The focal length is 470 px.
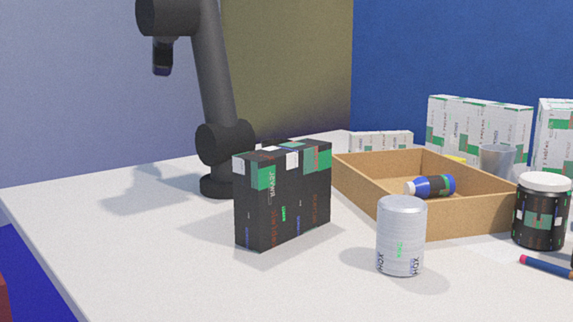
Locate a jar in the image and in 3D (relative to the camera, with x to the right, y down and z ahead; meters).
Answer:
(541, 211), at (0.418, 0.082, 0.779)

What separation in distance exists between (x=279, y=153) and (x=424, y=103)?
96.7cm

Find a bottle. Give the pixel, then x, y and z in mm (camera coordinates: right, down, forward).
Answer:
(430, 186), at (314, 56, 1034)

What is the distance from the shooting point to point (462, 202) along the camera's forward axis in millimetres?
839

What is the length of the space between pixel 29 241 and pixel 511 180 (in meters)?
1.06

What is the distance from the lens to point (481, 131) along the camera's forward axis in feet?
3.99

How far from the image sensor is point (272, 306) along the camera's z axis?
0.64 m

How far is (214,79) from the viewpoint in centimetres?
105.0

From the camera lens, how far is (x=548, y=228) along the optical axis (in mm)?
782

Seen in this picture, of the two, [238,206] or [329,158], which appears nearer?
[238,206]

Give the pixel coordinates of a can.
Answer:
[400, 235]

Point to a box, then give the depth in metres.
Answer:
(281, 192), 0.810 metres

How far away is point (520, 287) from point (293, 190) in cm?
38.1

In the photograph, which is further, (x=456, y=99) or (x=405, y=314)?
(x=456, y=99)

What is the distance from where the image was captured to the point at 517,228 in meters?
0.82

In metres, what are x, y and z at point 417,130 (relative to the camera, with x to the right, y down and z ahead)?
(0.459, -0.109, 1.666)

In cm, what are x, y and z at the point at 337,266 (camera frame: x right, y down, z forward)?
(8.2, 16.8, 75.2)

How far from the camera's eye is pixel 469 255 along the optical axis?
789mm

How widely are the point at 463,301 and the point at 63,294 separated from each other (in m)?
0.58

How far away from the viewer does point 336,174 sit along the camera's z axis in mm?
1130

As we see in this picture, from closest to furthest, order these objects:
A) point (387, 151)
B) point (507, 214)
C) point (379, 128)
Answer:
point (507, 214), point (387, 151), point (379, 128)
